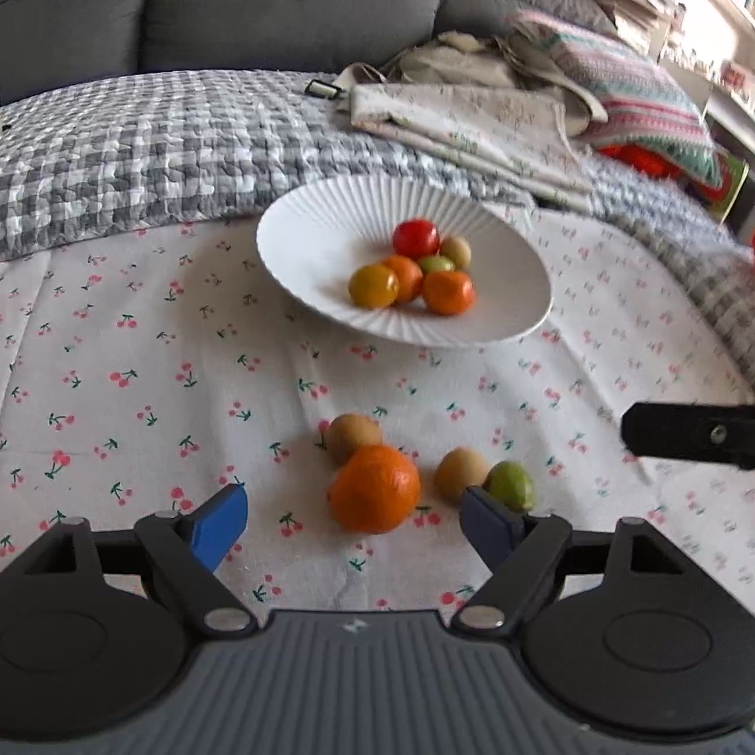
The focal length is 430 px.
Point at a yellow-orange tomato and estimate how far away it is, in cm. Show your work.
Location: (448, 294)
Endpoints: (421, 293), (475, 293)
Span in pixels = 475 − 421 = 54 px
Real span ≈ 3.6 cm
Depth = focal length × real span / span in pixels = 430 × 3.6 / 54 = 28.7 cm
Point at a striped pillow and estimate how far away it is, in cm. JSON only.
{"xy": [651, 114], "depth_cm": 46.2}
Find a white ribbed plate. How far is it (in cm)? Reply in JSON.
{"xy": [335, 226], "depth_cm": 33.0}
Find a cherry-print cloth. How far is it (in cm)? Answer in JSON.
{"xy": [109, 381], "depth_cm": 23.3}
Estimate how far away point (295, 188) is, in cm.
35.1
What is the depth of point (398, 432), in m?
0.240
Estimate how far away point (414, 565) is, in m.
0.193
